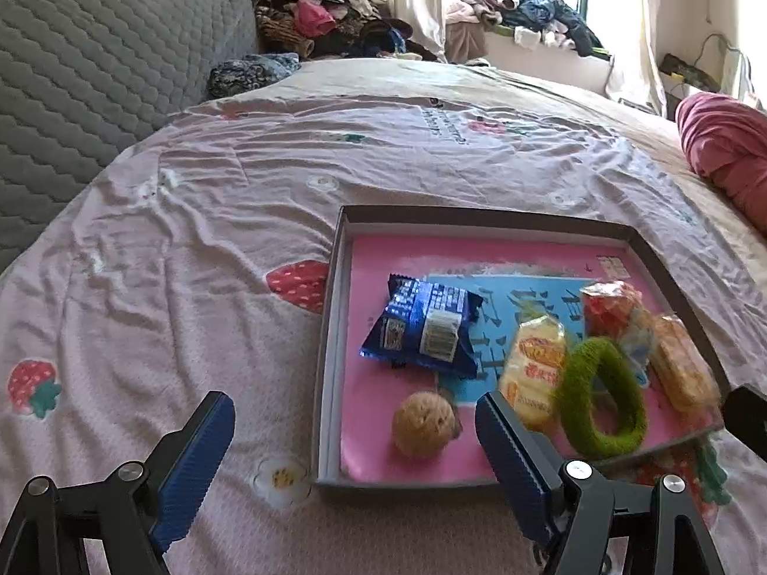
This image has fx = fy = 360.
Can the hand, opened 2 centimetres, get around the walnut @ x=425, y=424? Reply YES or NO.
NO
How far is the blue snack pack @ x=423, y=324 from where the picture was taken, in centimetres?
That's 21.7 centimetres.
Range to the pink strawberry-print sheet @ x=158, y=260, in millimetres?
The depth is 302 millimetres.
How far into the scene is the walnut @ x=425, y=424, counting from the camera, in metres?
0.171 metres from the camera.
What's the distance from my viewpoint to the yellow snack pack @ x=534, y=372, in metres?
Maybe 0.187 metres.
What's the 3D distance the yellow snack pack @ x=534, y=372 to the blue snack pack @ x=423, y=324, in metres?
Approximately 0.073 metres.
